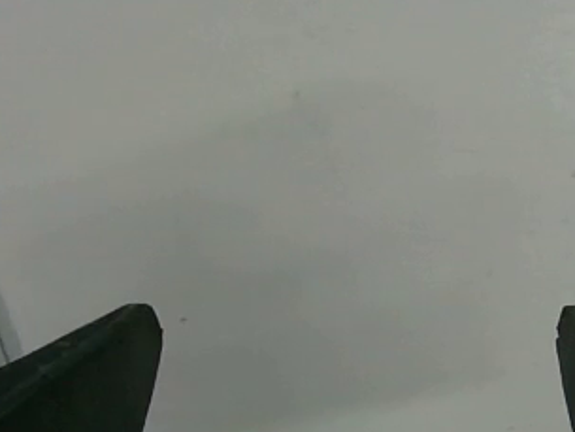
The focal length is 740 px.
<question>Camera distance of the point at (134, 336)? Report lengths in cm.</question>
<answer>14.1 centimeters</answer>
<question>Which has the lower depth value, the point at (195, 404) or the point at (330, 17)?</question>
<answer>the point at (330, 17)</answer>
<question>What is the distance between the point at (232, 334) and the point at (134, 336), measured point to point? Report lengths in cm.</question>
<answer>21.3 centimeters</answer>
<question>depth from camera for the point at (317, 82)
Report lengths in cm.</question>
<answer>32.1 centimeters</answer>
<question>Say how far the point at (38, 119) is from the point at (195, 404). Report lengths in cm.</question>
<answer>15.4 centimeters</answer>
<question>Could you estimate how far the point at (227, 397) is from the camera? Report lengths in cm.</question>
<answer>35.8 centimeters</answer>
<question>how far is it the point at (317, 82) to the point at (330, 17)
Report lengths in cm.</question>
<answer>2.7 centimeters</answer>
